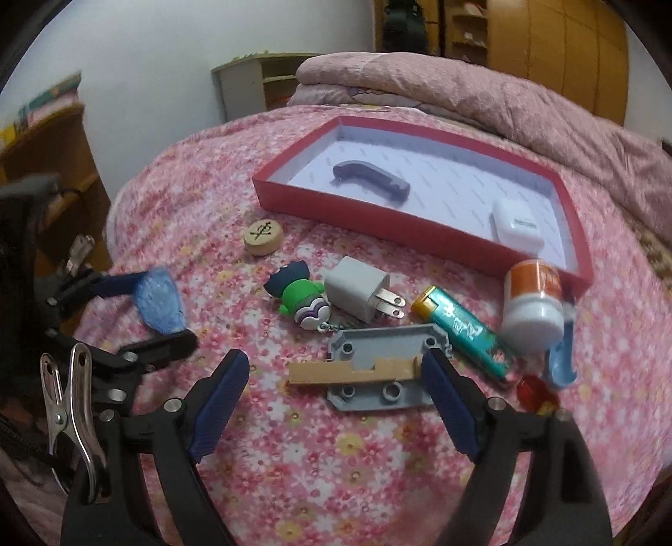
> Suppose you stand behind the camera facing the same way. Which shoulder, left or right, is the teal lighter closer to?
Right
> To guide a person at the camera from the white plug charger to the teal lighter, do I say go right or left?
Right
